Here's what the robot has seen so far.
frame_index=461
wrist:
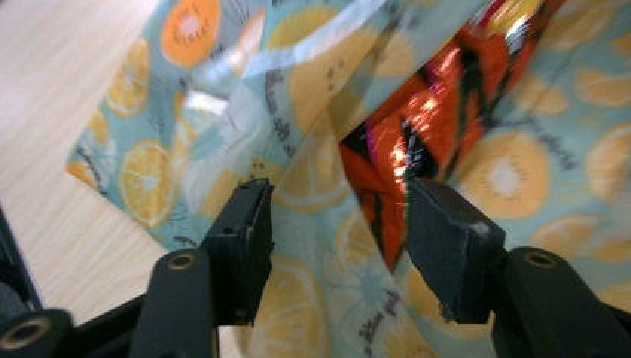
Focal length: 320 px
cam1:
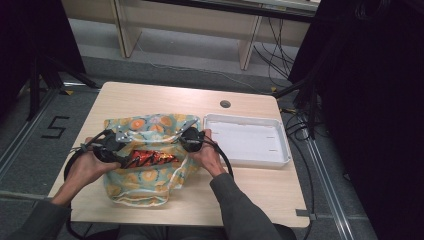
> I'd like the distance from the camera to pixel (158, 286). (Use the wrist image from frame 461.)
Estimated at 0.061 meters.
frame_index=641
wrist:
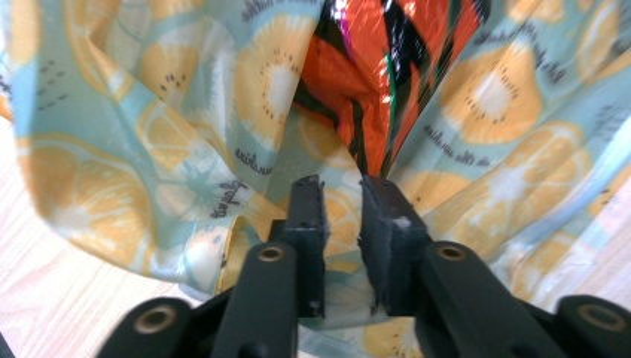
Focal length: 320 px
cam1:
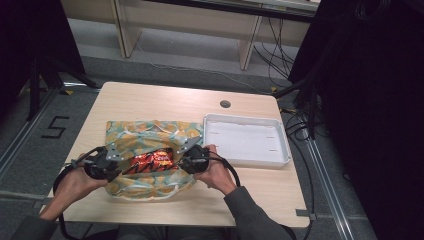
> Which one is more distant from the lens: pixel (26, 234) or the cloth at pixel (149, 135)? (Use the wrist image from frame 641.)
Pixel (26, 234) is deeper.
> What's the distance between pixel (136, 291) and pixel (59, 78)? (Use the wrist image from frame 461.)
I'd say 0.213 meters.
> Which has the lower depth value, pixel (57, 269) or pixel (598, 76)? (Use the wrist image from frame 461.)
Closer: pixel (598, 76)
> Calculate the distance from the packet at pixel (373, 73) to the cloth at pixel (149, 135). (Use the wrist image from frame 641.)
roughly 0.079 meters
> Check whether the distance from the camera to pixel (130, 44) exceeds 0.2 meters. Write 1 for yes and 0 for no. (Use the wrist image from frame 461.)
1
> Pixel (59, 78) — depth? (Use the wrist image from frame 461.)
0.289 meters.
